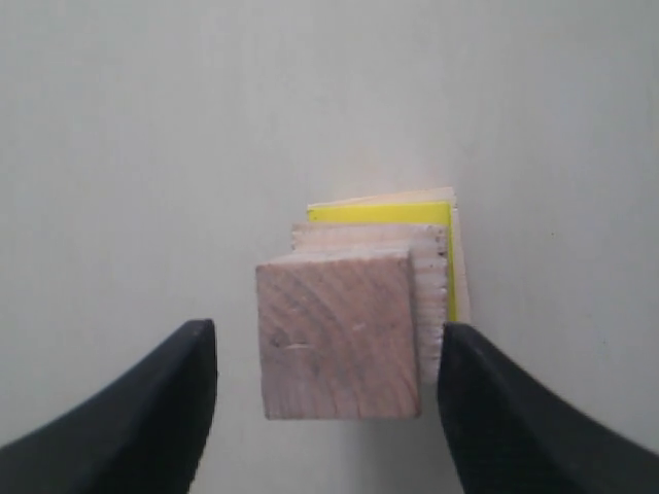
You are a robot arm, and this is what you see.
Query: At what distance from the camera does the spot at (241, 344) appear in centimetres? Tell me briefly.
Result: The estimated depth of the spot at (241, 344) from the camera is 36.5 cm.
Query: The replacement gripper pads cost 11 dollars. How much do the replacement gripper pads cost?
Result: The replacement gripper pads cost 11 dollars.
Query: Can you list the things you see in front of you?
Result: I see pale wooden blocks, something yellow among them, a plain grey surface and my two dark gripper fingers.
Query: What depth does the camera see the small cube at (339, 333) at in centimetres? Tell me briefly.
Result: The distance from the camera to the small cube at (339, 333) is 12.4 cm.
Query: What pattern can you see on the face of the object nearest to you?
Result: It has faint, wavy wood grain lines running across it.
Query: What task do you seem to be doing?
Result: Stacking blocks
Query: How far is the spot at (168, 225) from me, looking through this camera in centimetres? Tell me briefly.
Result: The depth of the spot at (168, 225) is 37.6 cm.
